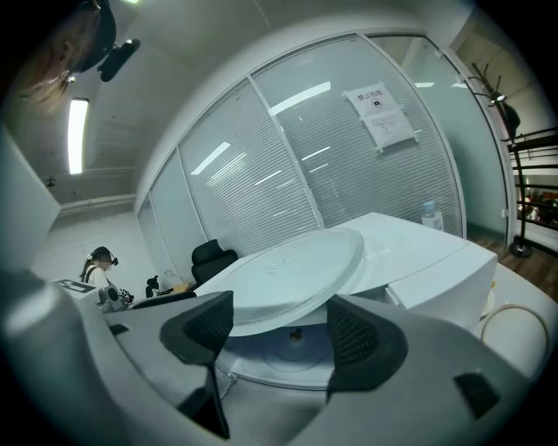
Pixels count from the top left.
Under 110 centimetres from the camera, the surface at [364, 200]?
1. Yes
2. No
1
Estimate the camera's range to the bare drive hub located at [296, 334].
1. 54 centimetres
2. 29 centimetres
2
How much more distant than the surface at [247, 125] is the surface at [177, 233]?
1. 264 centimetres
2. 56 centimetres
3. 573 centimetres
4. 122 centimetres
2
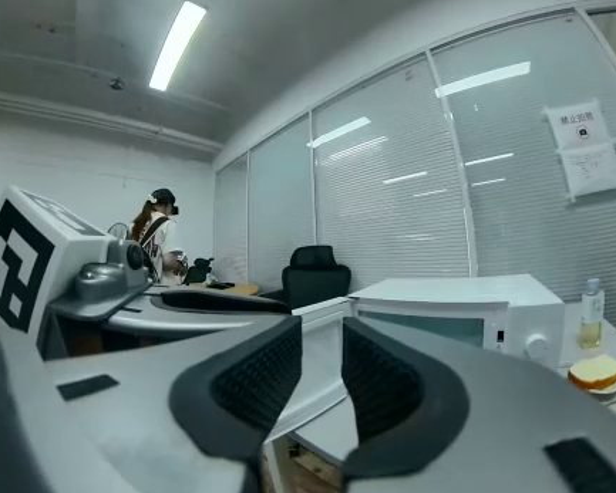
Under 80 centimetres from the camera, the microwave located at [468, 316]?
1. Yes
2. No
1
Estimate the camera's range to the surface at [192, 267].
1. 82 centimetres
2. 278 centimetres
3. 513 centimetres
4. 151 centimetres
2
How much more distant than the surface at [278, 142] is the surface at [225, 266]?
1. 85 centimetres
2. 40 centimetres
3. 373 centimetres
4. 178 centimetres
1
